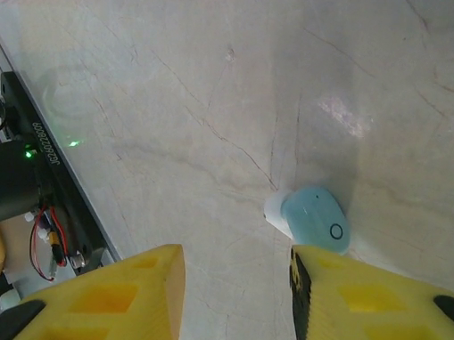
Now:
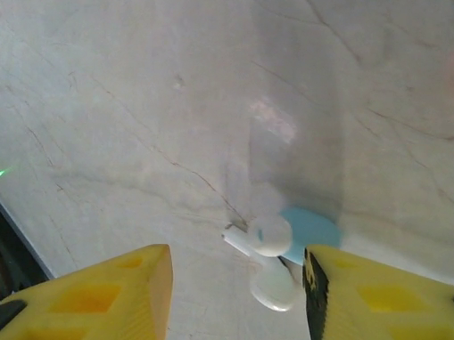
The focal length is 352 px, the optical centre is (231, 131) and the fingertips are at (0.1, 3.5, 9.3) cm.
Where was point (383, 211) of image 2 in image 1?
[443, 202]
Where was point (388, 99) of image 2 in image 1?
out of view
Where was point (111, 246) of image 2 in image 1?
[160, 217]
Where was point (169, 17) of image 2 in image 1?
out of view
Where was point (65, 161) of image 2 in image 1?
[125, 132]
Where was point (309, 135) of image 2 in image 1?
[362, 112]
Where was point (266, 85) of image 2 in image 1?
[318, 56]
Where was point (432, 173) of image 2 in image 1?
out of view
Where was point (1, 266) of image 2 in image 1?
[69, 227]
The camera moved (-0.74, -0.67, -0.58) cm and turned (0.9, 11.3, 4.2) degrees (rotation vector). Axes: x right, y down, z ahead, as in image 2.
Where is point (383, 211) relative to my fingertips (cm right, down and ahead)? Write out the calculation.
Same point in image 1: (443, 202)
Lens distortion: small
Corrected for the turn = (443, 202) rotated by (-0.9, -11.3, -4.2) degrees = (362, 189)
Parallax in y = 189 - 211 = -22 px
Pixels from centre = 189 - 131 = 58 px
Depth = (focal length · move down - pixels from centre · move ahead) / parallax = (352 · (-0.67) - 58 · (-0.58)) / (-22) = (-235.84 - (-33.64)) / (-22) = -202.2 / (-22) = 9.2 cm
Right of the camera = (x - centre x) · depth / focal length = (383 - 231) · 9.2 / 352 = 4.0 cm
Down from the camera = (y - centre y) · depth / focal length = (211 - 131) · 9.2 / 352 = 2.1 cm
Offset = (right, down, depth) - fingertips = (4.0, 2.1, 9.2) - (0.1, 3.5, 9.3) = (3.9, -1.4, -0.1) cm
Between the fingers? maybe
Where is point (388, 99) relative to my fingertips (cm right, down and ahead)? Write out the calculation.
Same point in image 1: out of view, so can't triangulate
Depth by eye ≈ 8.8 cm
Right of the camera = (x - centre x) · depth / focal length = (388 - 231) · 8.8 / 352 = 3.9 cm
Down from the camera = (y - centre y) · depth / focal length = (99 - 131) · 8.8 / 352 = -0.8 cm
Offset = (right, down, depth) - fingertips = (3.9, -0.8, 8.8) - (0.1, 3.5, 9.3) = (3.8, -4.3, -0.5) cm
Between the fingers? no
